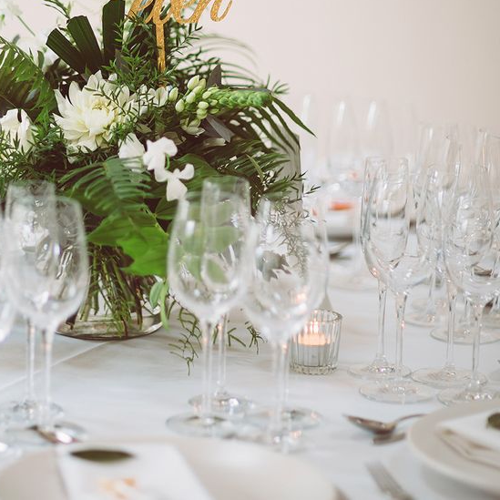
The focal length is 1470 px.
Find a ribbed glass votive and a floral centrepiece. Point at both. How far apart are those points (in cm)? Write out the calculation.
Ribbed glass votive: at (317, 343), depth: about 146.1 cm
Floral centrepiece: at (97, 127), depth: about 151.5 cm
Difference across the image: about 31.0 cm
Depth difference = 151.5 - 146.1 = 5.4 cm
Straight-line distance = sqrt(difference across the image^2 + depth difference^2) = sqrt(31.0^2 + 5.4^2) = 31.5 cm
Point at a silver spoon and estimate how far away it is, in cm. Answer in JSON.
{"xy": [379, 423], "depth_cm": 129.6}
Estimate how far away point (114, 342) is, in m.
1.56
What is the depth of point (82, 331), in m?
1.57
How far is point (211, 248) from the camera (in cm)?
127.0
